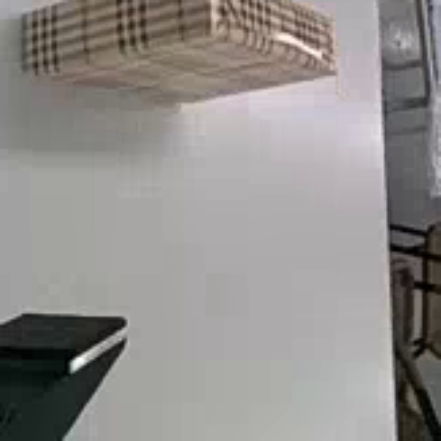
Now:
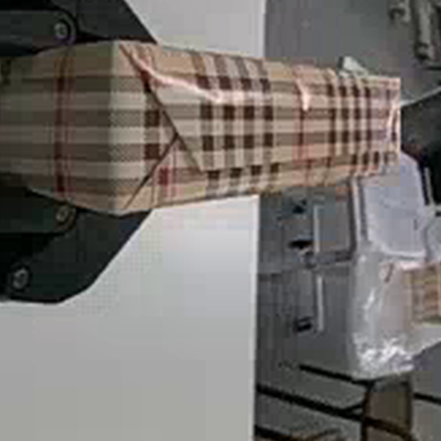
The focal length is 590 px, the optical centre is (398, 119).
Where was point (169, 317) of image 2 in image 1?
[333, 88]
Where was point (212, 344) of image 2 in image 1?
[358, 116]
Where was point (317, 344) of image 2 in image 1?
hidden
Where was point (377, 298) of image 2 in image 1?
out of view
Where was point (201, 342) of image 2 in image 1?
[352, 112]
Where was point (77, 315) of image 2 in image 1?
hidden
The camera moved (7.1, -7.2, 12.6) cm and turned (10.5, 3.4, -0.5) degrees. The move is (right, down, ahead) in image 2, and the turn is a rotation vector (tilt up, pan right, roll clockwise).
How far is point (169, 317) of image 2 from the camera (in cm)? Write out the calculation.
In image 1: (333, 88)
Lens distortion: small
Corrected for the turn = (333, 88) rotated by (-10.5, -3.4, 0.5) degrees = (296, 196)
Disparity in x = 296 - 169 = 127 px
Pixels from centre = 296 - 398 = -102 px
Depth = (focal length * move right - pixels from centre * move ahead) / disparity = (590 * 7.1 - (-102) * 12.6) / 127 = (4189 - (-1285.2)) / 127 = 5474.2 / 127 = 43.1 cm
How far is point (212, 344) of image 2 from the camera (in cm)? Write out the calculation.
In image 1: (358, 116)
Lens distortion: small
Corrected for the turn = (358, 116) rotated by (-10.5, -3.4, 0.5) degrees = (321, 225)
Disparity in y = 225 - 344 = -119 px
Pixels from centre = 225 - 119 = 106 px
Depth = (focal length * move down - pixels from centre * move ahead) / disparity = (590 * (-7.2) - 106 * 12.6) / (-119) = (-4248 - 1335.6) / (-119) = -5583.6 / (-119) = 46.9 cm
